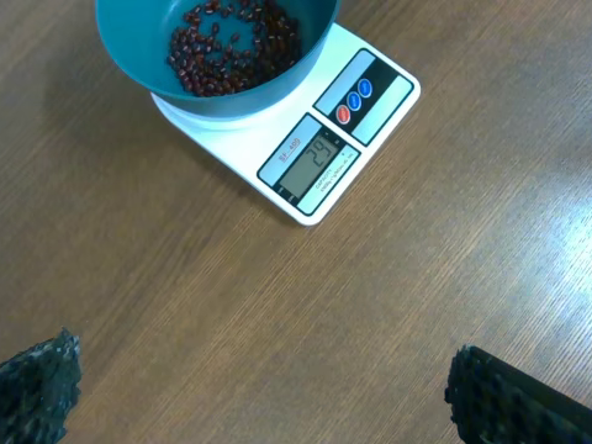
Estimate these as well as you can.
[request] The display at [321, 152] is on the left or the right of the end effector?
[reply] I'm going with right.
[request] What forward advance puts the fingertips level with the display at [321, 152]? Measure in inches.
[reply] 9.6in.
